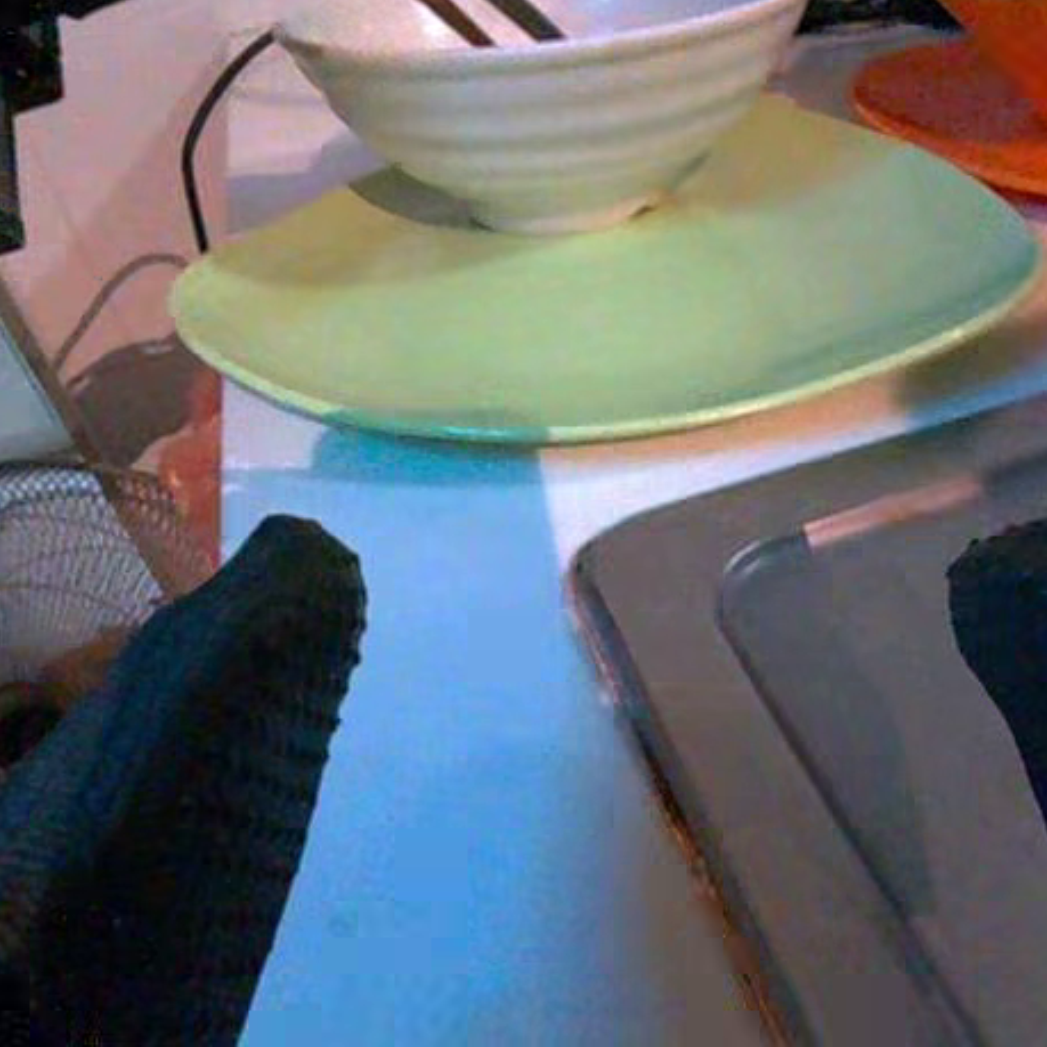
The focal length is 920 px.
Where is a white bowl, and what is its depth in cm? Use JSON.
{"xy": [564, 135], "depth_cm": 22.4}
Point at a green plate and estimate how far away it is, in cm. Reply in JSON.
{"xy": [824, 254], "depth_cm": 23.7}
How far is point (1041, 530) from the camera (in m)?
0.093
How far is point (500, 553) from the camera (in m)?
0.173
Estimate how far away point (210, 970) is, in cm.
6.6
